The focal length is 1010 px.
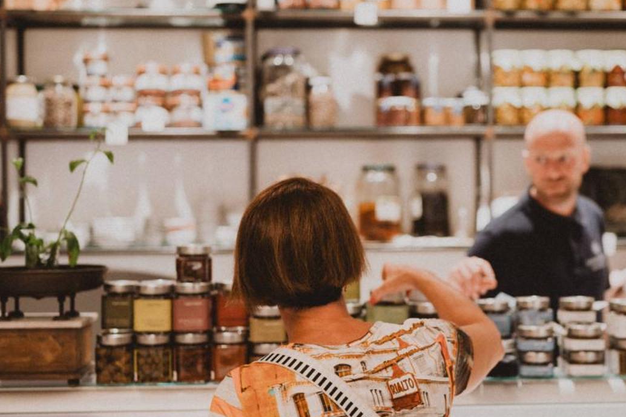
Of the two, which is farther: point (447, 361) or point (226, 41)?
point (226, 41)

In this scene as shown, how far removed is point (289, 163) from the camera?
440cm

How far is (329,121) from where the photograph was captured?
13.7 feet

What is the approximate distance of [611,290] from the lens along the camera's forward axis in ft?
9.87

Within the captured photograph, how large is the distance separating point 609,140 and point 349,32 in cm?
126

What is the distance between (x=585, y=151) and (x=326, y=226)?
228 cm

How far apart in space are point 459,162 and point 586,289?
122cm

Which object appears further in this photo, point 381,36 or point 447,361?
point 381,36

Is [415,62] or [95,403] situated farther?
[415,62]

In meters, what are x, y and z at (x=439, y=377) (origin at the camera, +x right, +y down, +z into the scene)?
(0.18, 0.23, 1.38)

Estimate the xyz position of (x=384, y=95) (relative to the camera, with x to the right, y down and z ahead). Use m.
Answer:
(0.30, -0.48, 4.27)

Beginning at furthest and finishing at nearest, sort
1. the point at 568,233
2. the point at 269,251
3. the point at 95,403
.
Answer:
the point at 568,233 → the point at 95,403 → the point at 269,251

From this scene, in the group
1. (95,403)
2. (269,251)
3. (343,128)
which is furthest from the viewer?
(343,128)

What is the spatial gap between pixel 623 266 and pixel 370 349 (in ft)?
10.7

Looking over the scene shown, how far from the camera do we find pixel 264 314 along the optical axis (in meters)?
1.91

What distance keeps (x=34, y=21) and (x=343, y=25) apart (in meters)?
1.29

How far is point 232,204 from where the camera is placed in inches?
173

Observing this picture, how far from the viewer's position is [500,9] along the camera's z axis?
162 inches

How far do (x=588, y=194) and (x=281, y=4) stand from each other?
1.54 metres

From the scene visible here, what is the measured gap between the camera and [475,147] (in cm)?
443

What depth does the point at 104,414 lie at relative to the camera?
175cm

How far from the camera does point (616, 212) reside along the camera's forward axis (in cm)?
424

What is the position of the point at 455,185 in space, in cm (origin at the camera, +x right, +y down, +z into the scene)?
(63, -10, 444)
